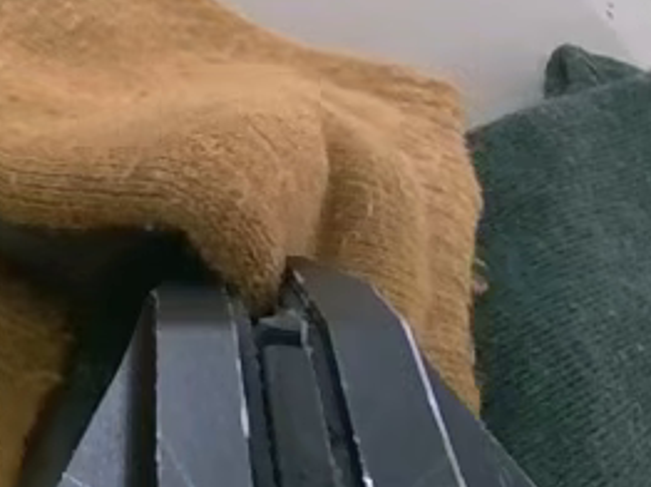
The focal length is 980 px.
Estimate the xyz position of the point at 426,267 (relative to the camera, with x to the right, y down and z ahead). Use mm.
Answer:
(11, 3, 119)

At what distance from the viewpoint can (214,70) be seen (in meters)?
0.140

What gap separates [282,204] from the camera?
9.6 centimetres

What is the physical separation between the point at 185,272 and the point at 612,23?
20.2 cm

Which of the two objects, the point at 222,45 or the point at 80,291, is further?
the point at 222,45

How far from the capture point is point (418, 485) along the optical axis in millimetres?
66

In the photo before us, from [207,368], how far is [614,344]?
10.3cm

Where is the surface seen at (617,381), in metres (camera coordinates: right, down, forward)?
(0.042, 0.020, 0.156)

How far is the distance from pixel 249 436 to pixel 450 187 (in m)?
0.074

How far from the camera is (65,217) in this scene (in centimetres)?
9.6

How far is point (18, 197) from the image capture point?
0.097 meters

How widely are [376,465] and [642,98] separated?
0.154 meters

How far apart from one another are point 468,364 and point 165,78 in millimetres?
54

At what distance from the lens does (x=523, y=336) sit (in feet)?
0.515

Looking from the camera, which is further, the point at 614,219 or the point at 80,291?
the point at 614,219

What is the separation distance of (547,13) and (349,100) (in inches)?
5.11

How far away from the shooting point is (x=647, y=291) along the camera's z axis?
0.565 ft

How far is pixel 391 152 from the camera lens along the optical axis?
12.1cm

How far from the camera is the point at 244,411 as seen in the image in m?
0.069

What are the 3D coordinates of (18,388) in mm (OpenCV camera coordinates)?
(-34, 16, 105)
